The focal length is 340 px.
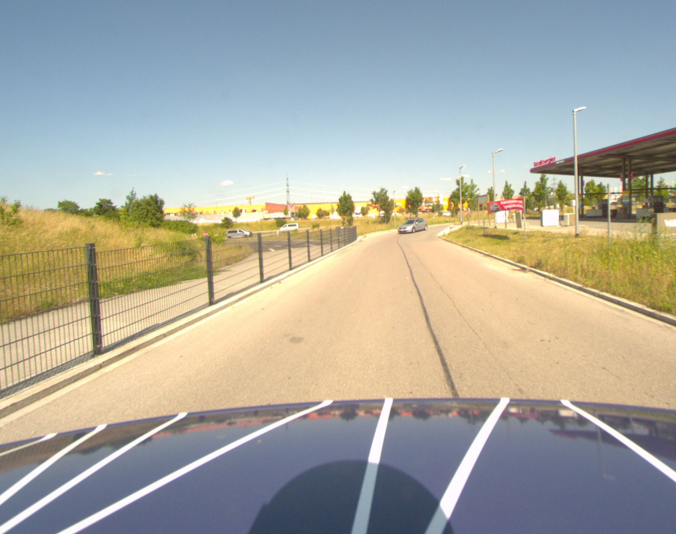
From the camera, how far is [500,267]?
434 inches

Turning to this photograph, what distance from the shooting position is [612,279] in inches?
258

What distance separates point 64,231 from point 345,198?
103 ft

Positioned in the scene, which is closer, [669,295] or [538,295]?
[669,295]

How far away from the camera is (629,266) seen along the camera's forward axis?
684cm

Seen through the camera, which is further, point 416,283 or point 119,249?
point 119,249

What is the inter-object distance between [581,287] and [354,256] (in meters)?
11.7

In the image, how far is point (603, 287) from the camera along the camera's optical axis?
6.21 metres

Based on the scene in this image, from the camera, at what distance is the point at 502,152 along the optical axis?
19514 mm

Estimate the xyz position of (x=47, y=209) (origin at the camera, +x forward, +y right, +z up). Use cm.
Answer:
(2553, -1862, 397)

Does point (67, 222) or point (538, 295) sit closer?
point (538, 295)

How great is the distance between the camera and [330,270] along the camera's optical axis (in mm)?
12939

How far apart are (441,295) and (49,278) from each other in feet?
45.4

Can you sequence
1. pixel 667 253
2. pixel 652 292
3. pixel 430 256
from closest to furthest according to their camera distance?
pixel 652 292 < pixel 667 253 < pixel 430 256

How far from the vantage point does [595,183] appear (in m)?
46.1

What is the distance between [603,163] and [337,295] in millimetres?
37782

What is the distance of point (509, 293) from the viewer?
7.26m

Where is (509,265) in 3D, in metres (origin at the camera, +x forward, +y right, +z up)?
(10.81, 5.83, 0.02)

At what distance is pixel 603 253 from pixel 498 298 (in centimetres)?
394

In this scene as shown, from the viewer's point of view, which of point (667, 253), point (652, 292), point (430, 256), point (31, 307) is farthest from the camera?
point (430, 256)

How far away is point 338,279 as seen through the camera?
10682 millimetres

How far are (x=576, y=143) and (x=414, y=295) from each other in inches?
377

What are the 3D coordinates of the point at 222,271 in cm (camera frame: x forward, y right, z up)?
(1745, -523, -14)
